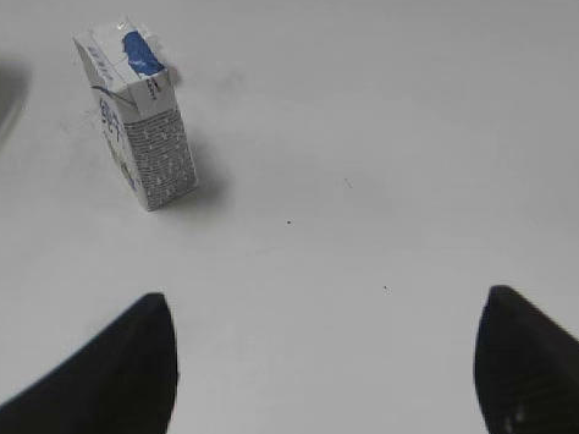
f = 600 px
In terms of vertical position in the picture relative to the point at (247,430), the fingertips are further up.
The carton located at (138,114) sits 10.2 inches from the gripper's fingertips.
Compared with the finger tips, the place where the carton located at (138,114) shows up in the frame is higher.
